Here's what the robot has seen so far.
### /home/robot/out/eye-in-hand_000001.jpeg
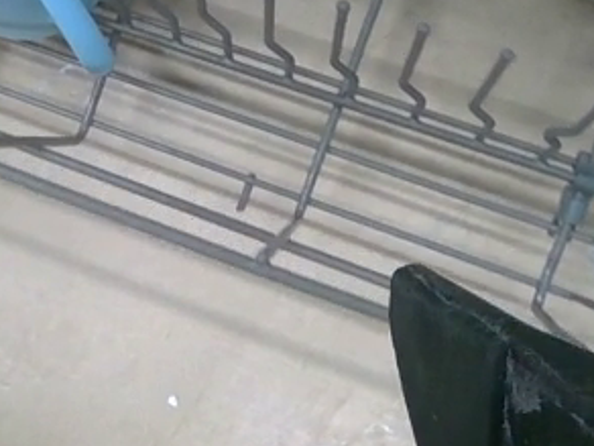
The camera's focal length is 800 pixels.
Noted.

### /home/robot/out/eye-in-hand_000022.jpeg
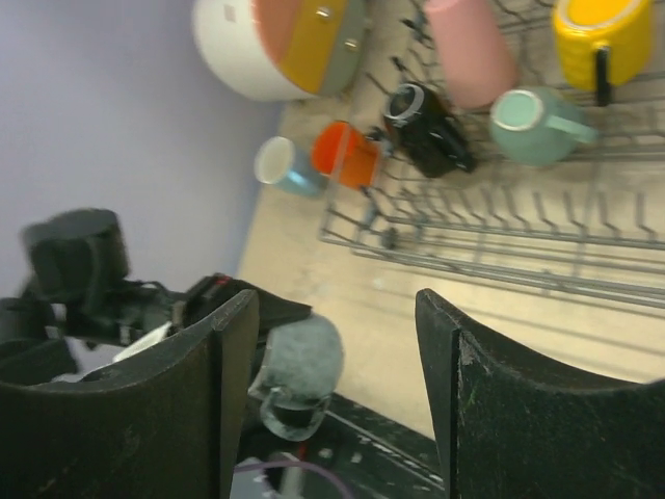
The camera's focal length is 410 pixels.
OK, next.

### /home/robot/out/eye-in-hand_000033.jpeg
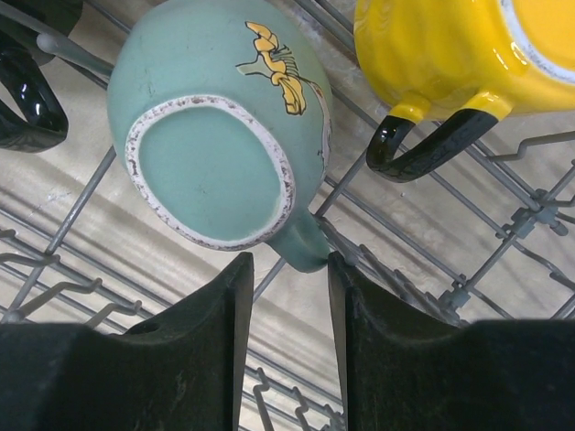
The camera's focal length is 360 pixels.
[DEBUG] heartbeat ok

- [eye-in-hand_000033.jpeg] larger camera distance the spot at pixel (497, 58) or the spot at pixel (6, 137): The spot at pixel (6, 137).
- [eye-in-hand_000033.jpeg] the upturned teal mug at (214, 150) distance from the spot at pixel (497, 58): 85 mm.
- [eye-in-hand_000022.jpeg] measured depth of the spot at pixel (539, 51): 543 mm.
